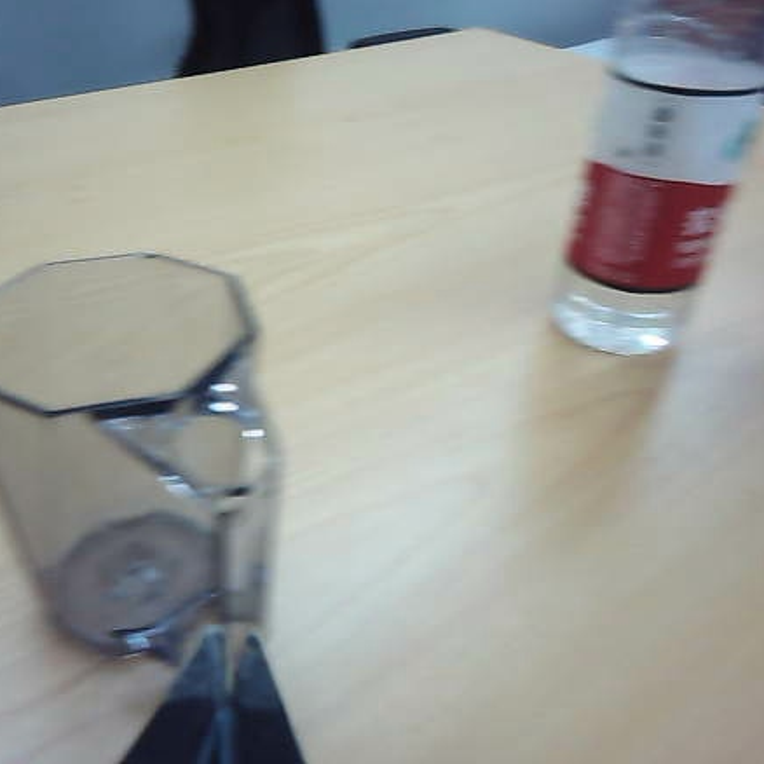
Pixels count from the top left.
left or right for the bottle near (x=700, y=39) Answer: right
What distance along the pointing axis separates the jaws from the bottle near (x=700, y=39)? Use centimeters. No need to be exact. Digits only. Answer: 26
